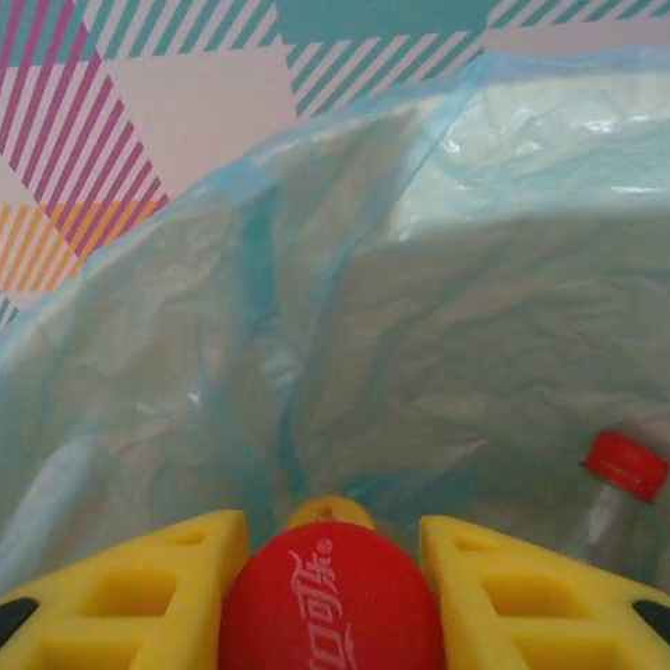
Question: If the red-labelled cola bottle located at (330,603) is tapped gently on its right side as the camera sees it, so it shifts a bit, are the red-capped bottle located at (620,485) and the red-labelled cola bottle located at (330,603) closer together or further apart afterwards?
Answer: Further apart.

Question: If the red-capped bottle located at (620,485) and the red-labelled cola bottle located at (330,603) swapped places, would the red-capped bottle located at (620,485) end up farther left in the picture?
Answer: Yes.

Question: Is `depth(the red-labelled cola bottle located at (330,603)) - depth(the red-capped bottle located at (620,485))` positive or negative?
Answer: Negative.

Question: If the two objects were slid sideways until they lined up along the camera's line of sight, which would block the other from view, the red-capped bottle located at (620,485) or the red-labelled cola bottle located at (330,603)?
Answer: The red-labelled cola bottle.

